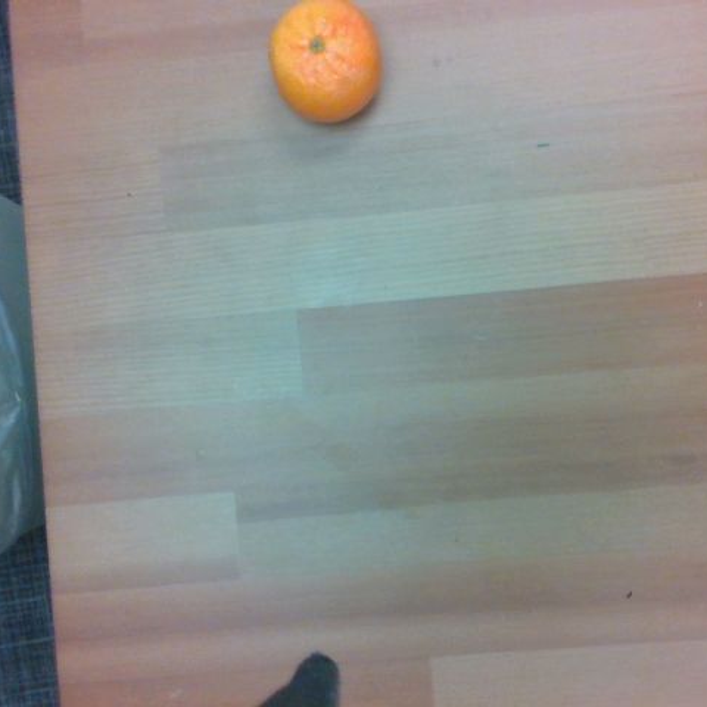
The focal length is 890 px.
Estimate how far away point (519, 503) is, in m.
0.42
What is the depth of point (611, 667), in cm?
41.3
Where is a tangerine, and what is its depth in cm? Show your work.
Position in the image: (326, 61)
Edges: (270, 61), (380, 61)
Apparent span = 380 - 270 = 110 px
True span ≈ 5.0 cm
Depth = focal length · true span / apparent span = 890 · 5.0 / 110 = 40.5 cm
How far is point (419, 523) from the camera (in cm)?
41.9
